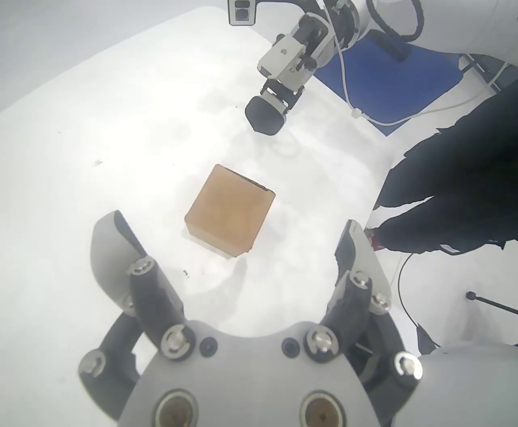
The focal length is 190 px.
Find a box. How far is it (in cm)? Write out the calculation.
Position in the image: (227, 214)
Edge pixels: (198, 195), (260, 228)
Apparent span = sqrt((260 - 198)^2 + (228 - 195)^2) = 70 px
True span ≈ 8.0 cm
Distance = focal length * true span / apparent span = 190 * 8.0 / 70 = 21.7 cm
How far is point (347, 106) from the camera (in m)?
0.457
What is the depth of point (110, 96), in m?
0.311
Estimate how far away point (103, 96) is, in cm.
30.8
